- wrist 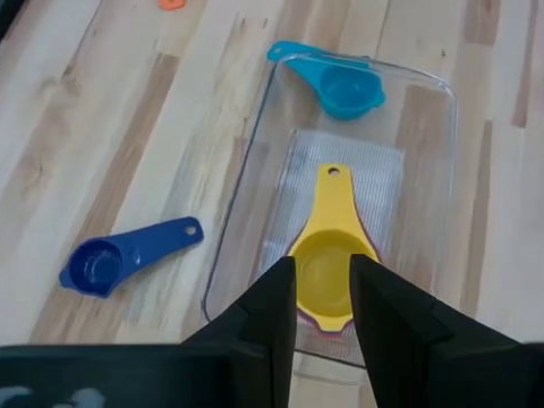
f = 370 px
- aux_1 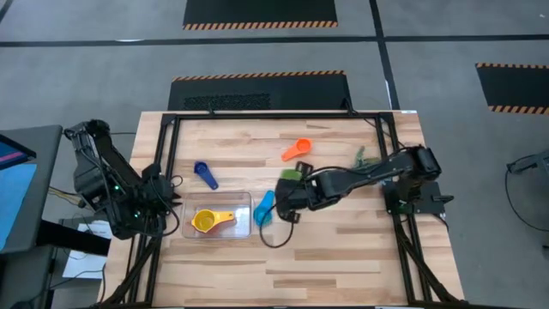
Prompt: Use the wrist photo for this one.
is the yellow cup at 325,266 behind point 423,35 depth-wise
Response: No.

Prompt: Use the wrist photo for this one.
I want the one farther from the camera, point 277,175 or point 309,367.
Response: I'd go with point 277,175.

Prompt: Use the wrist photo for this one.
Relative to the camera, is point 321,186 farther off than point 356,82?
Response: No.

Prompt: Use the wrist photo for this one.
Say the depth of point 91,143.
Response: The depth is 42.1 centimeters.

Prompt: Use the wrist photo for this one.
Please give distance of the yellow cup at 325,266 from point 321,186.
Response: Looks like 7.1 centimeters.

